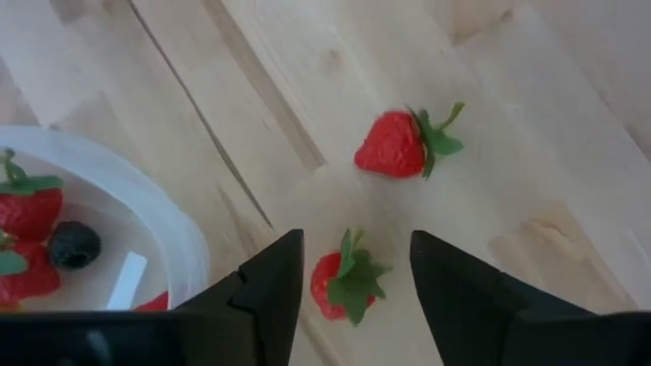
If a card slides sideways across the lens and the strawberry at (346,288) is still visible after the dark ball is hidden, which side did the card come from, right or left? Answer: left
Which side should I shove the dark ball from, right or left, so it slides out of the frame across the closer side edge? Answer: right
